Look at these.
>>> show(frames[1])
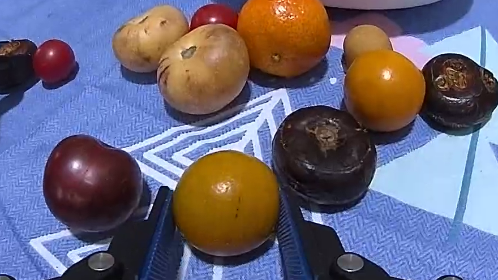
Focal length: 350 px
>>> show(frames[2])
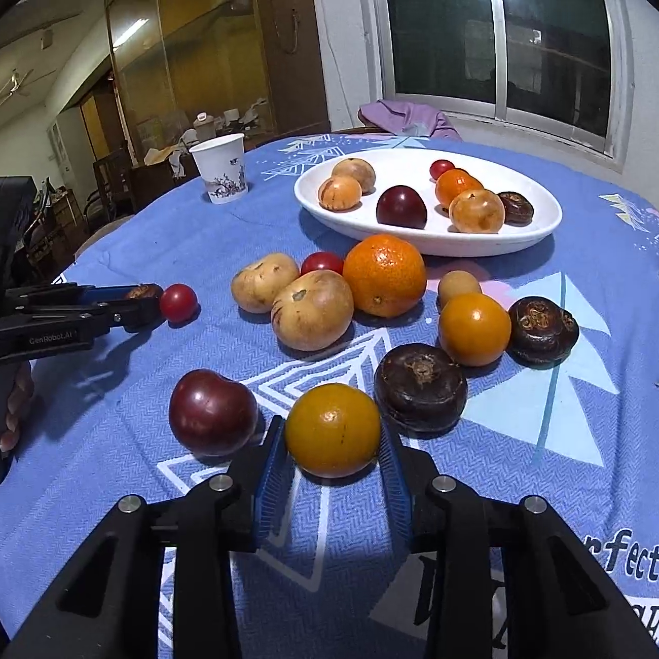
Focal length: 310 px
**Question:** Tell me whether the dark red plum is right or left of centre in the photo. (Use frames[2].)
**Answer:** Left.

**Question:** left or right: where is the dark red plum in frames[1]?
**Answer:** Left.

